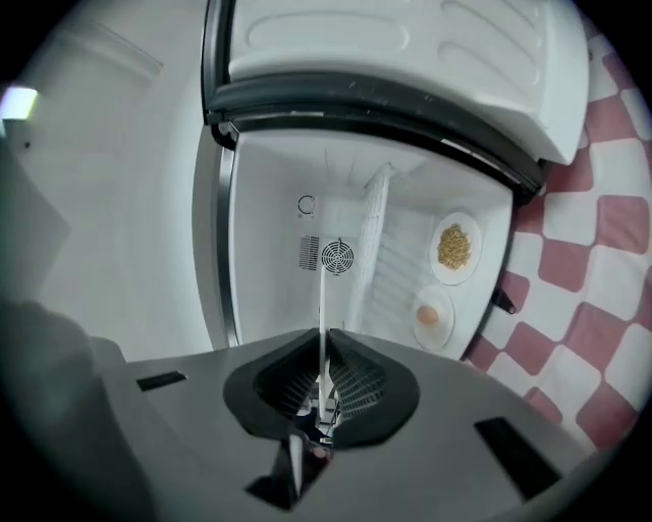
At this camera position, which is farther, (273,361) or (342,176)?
(342,176)

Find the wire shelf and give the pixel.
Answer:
[371,237]

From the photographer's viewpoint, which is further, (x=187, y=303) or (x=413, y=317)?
(x=187, y=303)

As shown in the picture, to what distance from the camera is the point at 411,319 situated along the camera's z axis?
0.410m

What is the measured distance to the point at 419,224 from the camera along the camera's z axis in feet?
1.196

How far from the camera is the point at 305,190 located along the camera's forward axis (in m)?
0.349

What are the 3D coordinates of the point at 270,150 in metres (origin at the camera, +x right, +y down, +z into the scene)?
(-0.076, -0.144, 0.177)

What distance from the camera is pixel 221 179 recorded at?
16.4 centimetres

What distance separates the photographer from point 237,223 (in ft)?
0.604

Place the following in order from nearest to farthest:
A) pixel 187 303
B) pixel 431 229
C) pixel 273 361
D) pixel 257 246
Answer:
1. pixel 273 361
2. pixel 257 246
3. pixel 431 229
4. pixel 187 303

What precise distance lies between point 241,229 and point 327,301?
300mm

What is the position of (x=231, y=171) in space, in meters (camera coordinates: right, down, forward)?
(-0.120, -0.108, 0.162)

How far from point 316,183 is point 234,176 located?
19.4 centimetres

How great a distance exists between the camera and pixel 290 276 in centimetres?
40.7

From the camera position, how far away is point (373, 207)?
250 millimetres

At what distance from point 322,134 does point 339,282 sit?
0.333m

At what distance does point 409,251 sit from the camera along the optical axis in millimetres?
381

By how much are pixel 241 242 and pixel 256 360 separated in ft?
0.578
